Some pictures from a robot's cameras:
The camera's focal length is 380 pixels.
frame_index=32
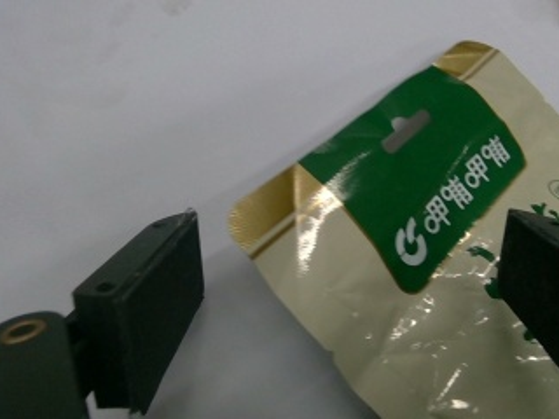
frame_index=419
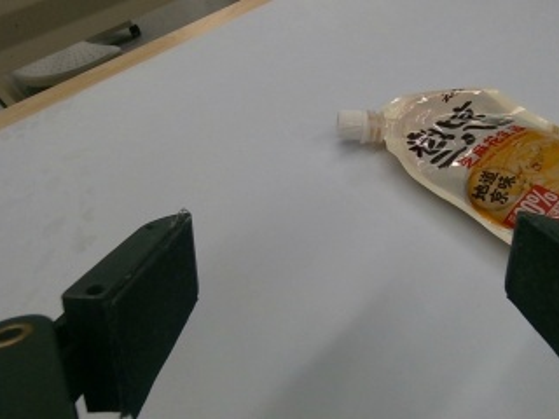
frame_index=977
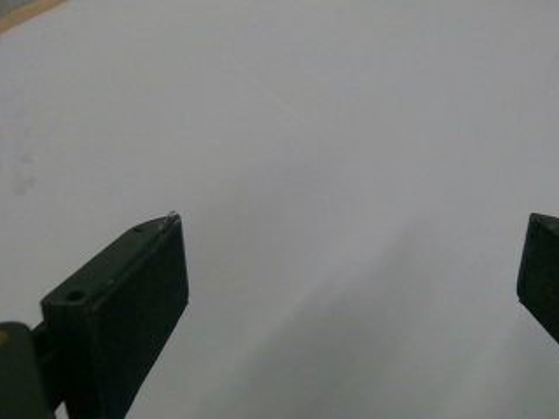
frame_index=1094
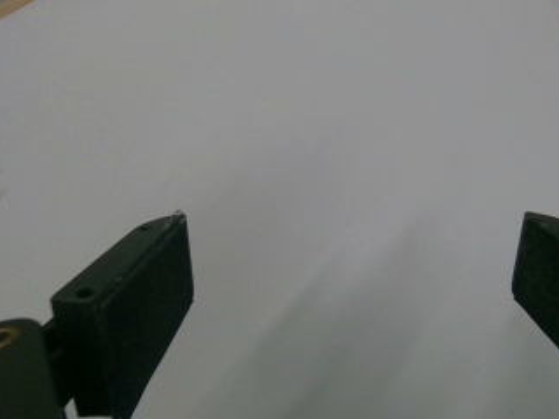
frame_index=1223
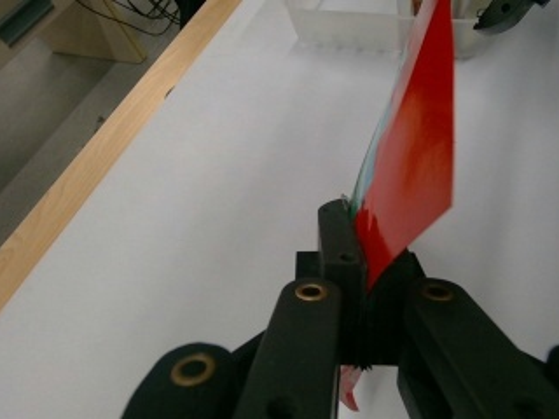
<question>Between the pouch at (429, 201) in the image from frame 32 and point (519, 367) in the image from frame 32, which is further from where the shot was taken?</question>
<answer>pouch at (429, 201) in the image from frame 32</answer>
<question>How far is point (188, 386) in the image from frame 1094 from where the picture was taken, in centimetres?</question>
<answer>13.6</answer>
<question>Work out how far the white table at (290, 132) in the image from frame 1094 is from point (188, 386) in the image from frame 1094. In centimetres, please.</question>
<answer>12.1</answer>
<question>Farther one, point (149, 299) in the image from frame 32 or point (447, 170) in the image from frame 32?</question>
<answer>point (447, 170) in the image from frame 32</answer>
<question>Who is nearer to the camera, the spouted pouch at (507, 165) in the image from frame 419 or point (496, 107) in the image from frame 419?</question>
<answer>spouted pouch at (507, 165) in the image from frame 419</answer>
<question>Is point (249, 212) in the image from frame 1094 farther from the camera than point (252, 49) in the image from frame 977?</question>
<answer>no</answer>
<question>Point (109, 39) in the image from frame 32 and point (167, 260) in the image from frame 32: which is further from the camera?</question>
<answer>point (109, 39) in the image from frame 32</answer>
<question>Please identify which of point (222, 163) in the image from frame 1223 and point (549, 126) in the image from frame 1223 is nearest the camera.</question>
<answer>point (549, 126) in the image from frame 1223</answer>
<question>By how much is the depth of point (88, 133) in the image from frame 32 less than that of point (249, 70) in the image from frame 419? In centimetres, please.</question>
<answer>18.2</answer>
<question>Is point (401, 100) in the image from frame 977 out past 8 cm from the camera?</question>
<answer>yes</answer>
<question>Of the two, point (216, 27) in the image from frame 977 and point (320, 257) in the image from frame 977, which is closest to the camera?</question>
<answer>point (320, 257) in the image from frame 977</answer>
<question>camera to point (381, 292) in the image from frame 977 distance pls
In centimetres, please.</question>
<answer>14.4</answer>
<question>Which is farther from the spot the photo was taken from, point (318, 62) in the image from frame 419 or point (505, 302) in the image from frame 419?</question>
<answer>point (318, 62) in the image from frame 419</answer>
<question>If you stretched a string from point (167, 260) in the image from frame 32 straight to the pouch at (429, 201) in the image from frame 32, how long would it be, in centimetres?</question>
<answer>8.0</answer>
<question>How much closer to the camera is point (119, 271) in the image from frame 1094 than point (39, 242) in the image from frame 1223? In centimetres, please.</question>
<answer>35.7</answer>
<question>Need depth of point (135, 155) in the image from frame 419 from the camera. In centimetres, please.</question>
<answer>27.2</answer>
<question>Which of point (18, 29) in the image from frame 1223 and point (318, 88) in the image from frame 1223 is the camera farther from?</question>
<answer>point (18, 29) in the image from frame 1223</answer>
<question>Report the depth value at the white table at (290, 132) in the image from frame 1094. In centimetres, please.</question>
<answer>19.0</answer>
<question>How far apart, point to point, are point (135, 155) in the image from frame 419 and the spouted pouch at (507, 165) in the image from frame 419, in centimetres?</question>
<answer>23.2</answer>
